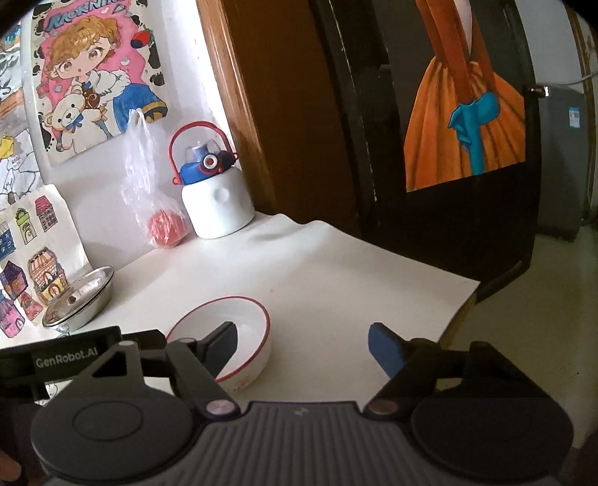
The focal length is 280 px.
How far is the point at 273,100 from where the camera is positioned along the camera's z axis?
43.7 cm

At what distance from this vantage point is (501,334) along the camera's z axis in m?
0.81

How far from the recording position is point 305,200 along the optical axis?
545 mm

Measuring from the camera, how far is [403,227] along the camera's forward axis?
70.0cm

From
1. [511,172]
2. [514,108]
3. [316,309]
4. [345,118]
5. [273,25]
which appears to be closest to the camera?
[316,309]

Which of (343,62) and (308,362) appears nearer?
(308,362)

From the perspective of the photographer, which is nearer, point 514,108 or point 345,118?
point 345,118

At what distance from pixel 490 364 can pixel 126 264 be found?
573 millimetres

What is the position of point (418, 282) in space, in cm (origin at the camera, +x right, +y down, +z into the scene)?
(10.6, 2.1, 23.7)

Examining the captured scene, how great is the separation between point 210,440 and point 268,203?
0.49 meters

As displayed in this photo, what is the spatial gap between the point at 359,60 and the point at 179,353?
25.11 inches

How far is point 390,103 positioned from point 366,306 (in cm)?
53.1

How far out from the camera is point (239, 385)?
0.544 ft

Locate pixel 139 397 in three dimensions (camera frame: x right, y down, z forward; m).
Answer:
(-0.039, 0.033, 0.052)

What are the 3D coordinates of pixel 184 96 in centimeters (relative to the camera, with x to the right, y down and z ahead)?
(-24.0, -33.3, 45.5)

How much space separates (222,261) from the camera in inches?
14.54

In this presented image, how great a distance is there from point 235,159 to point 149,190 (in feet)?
0.52

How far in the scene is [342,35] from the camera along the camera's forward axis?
0.45 metres

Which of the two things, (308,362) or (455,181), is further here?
(455,181)

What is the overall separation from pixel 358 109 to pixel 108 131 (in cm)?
51.5

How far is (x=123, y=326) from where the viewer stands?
28.7cm

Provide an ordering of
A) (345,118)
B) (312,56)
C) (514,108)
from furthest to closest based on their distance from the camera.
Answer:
1. (514,108)
2. (345,118)
3. (312,56)

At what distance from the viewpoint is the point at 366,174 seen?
611 mm
